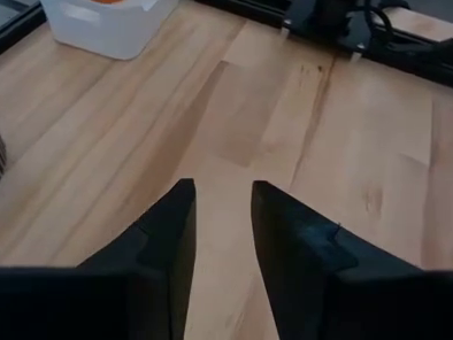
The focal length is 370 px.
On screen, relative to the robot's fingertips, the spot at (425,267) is lower.
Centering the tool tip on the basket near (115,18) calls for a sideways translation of 10.6 cm to the left.
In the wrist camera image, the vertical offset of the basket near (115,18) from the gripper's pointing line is 3.8 cm up.
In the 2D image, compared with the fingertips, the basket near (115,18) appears higher.
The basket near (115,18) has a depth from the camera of 43.1 cm.
